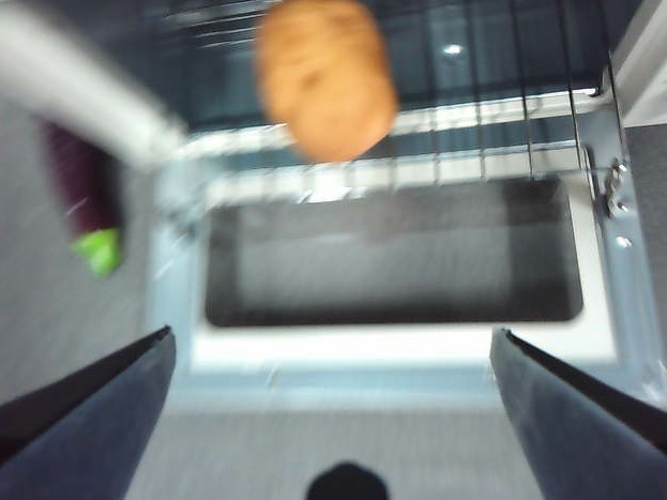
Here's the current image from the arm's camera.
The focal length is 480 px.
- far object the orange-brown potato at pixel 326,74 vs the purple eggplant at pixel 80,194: purple eggplant
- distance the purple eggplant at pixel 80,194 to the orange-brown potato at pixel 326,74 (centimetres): 22.0
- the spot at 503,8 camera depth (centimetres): 29.3
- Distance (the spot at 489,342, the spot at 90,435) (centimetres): 24.7
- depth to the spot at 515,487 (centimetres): 28.1
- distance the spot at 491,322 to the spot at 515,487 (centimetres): 9.5
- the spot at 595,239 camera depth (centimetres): 29.6
